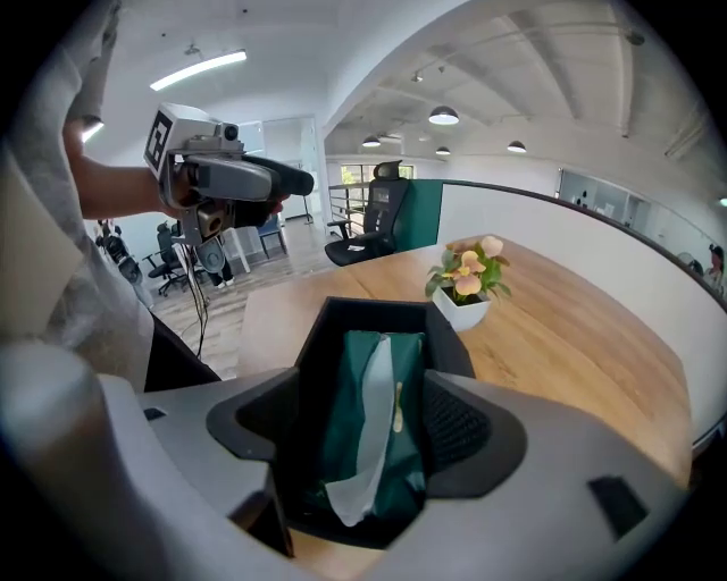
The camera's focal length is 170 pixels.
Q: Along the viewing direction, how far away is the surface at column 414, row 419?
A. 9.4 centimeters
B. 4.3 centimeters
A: A
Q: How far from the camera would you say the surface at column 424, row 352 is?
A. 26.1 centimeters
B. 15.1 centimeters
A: B
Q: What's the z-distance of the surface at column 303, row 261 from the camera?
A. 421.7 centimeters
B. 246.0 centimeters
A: B
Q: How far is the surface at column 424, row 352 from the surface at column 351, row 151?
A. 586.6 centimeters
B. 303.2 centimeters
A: A
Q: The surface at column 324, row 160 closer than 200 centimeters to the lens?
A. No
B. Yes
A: A
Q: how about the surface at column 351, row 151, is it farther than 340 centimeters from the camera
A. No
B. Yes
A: B
